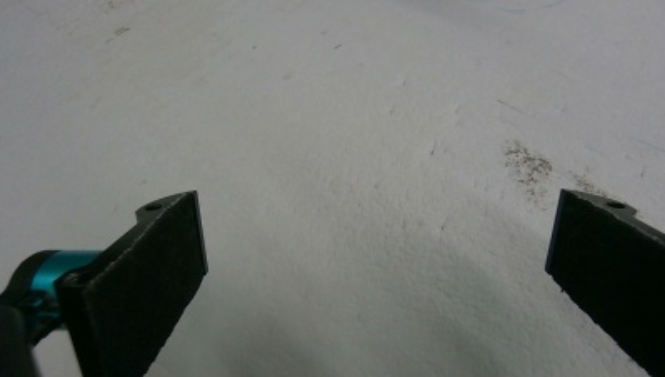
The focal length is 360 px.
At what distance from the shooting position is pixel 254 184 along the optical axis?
14.5cm

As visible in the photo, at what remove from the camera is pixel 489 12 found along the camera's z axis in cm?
19.5

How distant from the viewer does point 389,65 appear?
0.581 feet

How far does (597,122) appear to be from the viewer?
0.15m

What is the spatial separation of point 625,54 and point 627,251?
5.90 inches

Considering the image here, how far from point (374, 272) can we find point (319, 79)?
9.9cm

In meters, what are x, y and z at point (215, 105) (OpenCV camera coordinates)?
(-0.055, -0.039, 0.170)

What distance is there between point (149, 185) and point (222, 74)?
6.9 cm

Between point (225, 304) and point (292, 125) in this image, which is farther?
point (292, 125)

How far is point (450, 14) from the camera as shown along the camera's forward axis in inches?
7.73

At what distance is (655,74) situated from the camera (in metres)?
0.16

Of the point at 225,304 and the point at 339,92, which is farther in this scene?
the point at 339,92

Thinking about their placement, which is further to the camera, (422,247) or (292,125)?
(292,125)

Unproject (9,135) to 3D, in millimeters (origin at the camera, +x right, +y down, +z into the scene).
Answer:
(-150, -24, 169)

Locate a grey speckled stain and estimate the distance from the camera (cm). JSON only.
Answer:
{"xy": [527, 165], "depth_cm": 14.0}

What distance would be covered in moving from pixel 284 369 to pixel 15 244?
114mm

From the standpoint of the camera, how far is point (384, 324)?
11.2 centimetres

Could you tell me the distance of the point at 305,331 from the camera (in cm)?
11.3
